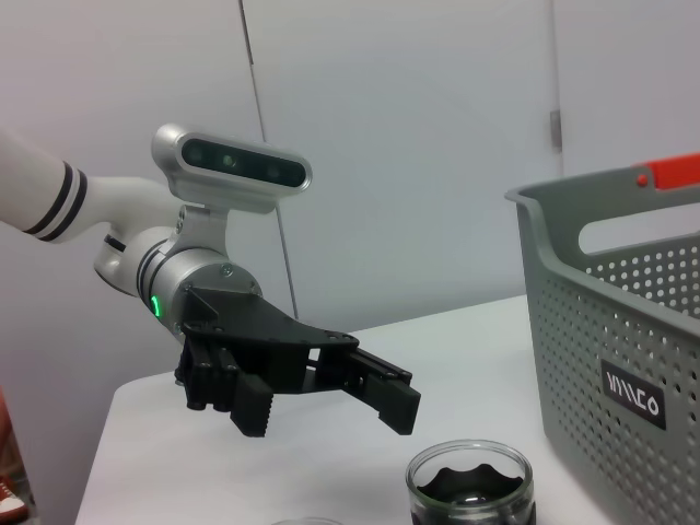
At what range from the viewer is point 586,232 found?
2.775ft

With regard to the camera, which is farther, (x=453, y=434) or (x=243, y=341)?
(x=453, y=434)

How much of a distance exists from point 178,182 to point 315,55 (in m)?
0.444

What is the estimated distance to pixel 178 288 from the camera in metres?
0.404

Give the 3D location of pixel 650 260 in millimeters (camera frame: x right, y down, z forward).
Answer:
(234, -4, 533)

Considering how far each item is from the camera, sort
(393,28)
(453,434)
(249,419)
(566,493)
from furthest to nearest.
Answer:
(393,28) > (453,434) > (566,493) > (249,419)

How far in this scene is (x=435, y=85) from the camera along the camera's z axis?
0.823 meters

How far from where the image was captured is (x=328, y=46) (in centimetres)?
79.2

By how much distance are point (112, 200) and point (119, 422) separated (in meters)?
0.298

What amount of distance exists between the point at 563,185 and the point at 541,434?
194mm

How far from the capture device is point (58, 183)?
1.454ft

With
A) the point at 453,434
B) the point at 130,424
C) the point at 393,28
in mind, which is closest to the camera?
the point at 453,434

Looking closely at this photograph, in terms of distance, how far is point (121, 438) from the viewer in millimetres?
638

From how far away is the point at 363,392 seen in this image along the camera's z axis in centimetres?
38.8

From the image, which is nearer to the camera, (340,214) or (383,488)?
(383,488)

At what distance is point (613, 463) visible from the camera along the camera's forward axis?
15.48 inches

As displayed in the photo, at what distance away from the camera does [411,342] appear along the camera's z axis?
2.494 ft

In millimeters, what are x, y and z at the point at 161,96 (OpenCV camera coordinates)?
(-226, -196, 772)

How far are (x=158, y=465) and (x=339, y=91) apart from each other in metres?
0.472

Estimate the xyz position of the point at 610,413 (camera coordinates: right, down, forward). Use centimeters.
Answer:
(14.6, 8.5, 38.5)

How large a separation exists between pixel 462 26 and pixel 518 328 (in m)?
0.371

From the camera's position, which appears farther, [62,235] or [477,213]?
[477,213]

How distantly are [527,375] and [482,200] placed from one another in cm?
30.4
